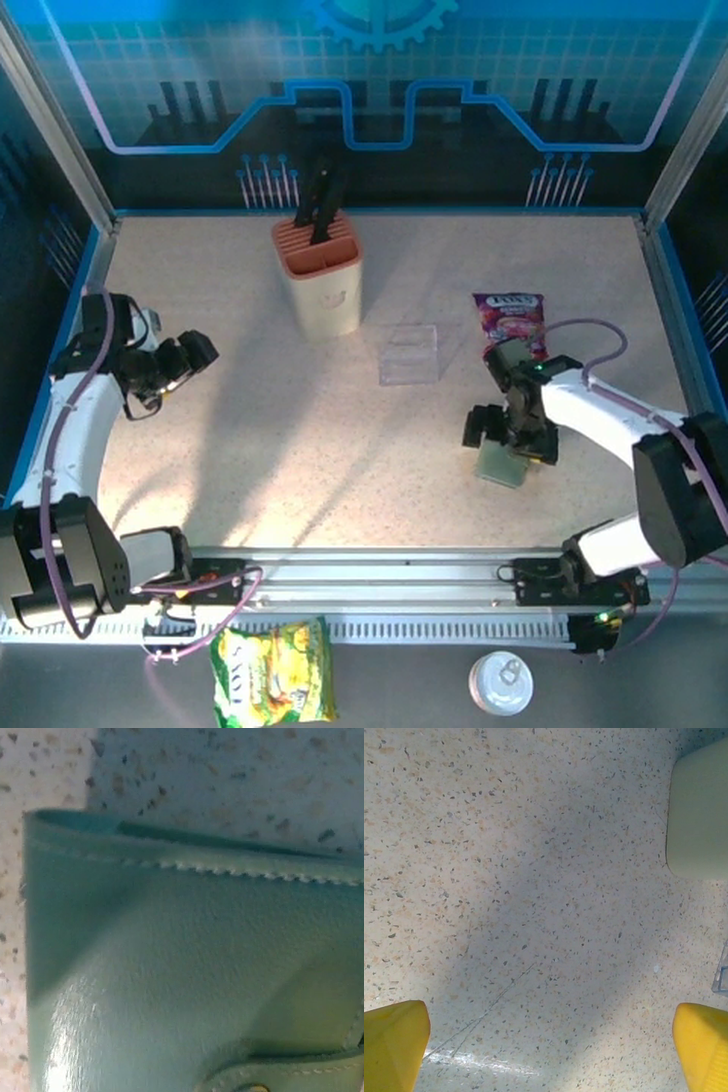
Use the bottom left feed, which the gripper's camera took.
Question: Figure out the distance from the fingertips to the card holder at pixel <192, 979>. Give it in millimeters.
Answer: The gap is 32 millimeters.

